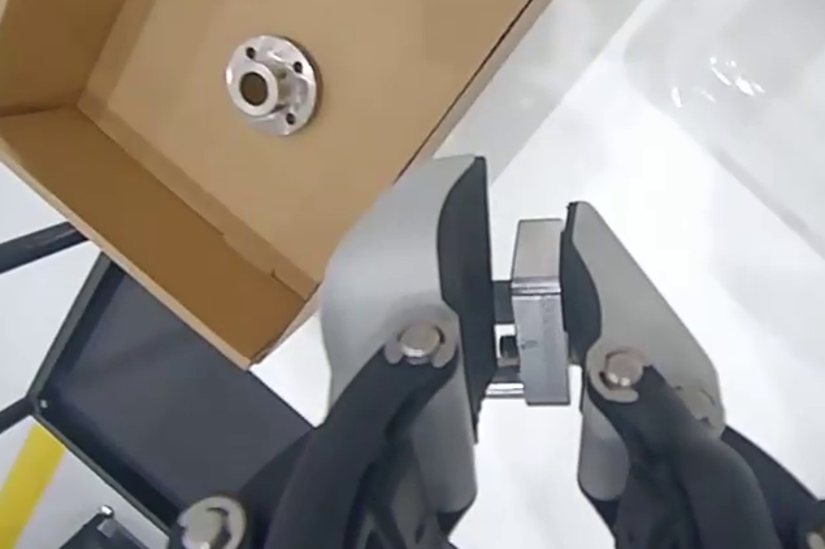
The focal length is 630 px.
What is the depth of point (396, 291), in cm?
10.4
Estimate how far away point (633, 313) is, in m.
0.10
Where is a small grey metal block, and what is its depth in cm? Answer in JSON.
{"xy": [539, 312], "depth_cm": 11.9}
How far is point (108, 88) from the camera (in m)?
0.38
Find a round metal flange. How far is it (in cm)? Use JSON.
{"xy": [270, 83], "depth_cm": 34.9}
